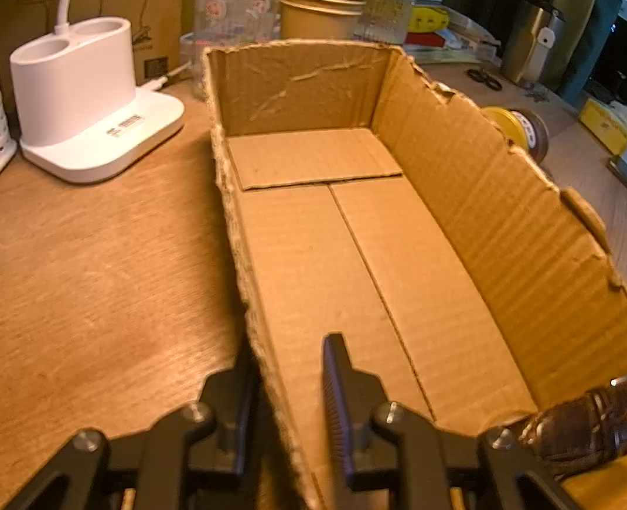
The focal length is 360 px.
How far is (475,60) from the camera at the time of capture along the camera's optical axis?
1.644 ft

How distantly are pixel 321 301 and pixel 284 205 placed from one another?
5.9cm

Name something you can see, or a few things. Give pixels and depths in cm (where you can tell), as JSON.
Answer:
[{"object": "open cardboard box", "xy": [466, 158], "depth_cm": 16.9}, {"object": "brown watch", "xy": [589, 428]}]

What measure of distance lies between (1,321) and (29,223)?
0.061m

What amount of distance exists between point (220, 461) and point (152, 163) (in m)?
0.177

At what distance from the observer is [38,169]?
0.566 ft

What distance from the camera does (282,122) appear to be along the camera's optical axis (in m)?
0.223

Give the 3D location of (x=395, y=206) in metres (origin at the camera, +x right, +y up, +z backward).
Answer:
(0.046, 0.027, -0.199)

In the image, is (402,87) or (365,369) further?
(402,87)

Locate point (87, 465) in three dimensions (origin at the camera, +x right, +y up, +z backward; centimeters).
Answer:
(-4.6, -4.4, -5.4)

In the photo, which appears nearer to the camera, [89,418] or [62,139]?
[89,418]

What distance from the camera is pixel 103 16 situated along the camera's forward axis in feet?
0.619

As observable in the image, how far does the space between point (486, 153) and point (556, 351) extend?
0.097 meters

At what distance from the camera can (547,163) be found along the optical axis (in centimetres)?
31.4

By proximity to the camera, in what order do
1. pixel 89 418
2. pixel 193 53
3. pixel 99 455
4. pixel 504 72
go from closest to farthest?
pixel 99 455 < pixel 89 418 < pixel 193 53 < pixel 504 72

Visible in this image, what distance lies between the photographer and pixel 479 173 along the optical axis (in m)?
0.163

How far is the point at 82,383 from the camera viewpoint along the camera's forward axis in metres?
0.108

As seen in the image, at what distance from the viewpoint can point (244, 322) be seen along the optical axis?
139 millimetres
